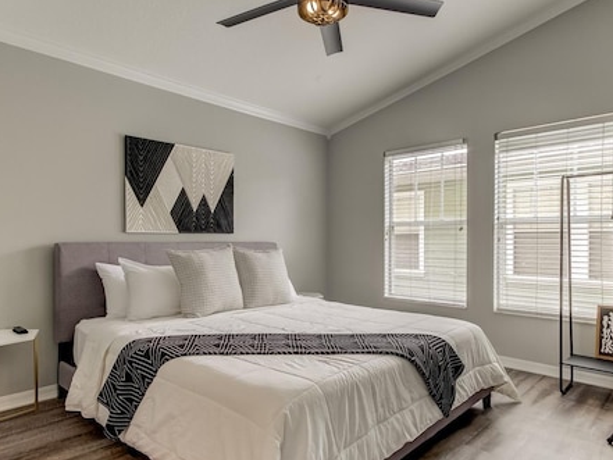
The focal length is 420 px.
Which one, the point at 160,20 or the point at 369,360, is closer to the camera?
the point at 369,360

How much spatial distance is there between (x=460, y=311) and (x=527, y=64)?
2.37 meters

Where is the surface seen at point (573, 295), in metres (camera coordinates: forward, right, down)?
(3.48, 2.28, 0.56)

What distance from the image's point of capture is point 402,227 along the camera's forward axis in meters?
4.66

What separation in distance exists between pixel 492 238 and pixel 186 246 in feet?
9.33

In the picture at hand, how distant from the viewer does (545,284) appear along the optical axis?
3610mm

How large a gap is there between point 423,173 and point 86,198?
125 inches

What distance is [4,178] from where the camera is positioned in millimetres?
2978

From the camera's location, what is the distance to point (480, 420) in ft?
8.74

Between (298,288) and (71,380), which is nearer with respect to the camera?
(71,380)

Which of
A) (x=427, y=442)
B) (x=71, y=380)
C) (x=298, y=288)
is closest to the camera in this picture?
(x=427, y=442)

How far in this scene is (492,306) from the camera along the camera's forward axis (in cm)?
389

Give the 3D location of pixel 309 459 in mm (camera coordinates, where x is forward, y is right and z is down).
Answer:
(1522, 12, 848)

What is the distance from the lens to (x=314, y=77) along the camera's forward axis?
13.5 feet

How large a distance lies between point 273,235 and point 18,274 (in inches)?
93.5

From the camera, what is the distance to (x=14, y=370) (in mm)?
2983

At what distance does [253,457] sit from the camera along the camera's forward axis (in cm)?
152

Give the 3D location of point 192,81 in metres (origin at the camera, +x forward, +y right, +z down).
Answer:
(3.88, -1.01, -1.32)

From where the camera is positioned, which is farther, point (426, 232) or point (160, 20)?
point (426, 232)

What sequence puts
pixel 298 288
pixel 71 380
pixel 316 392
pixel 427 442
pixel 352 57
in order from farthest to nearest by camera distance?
pixel 298 288 → pixel 352 57 → pixel 71 380 → pixel 427 442 → pixel 316 392

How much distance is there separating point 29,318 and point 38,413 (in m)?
0.66

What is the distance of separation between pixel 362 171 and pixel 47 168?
315 centimetres

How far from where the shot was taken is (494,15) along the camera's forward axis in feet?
11.8
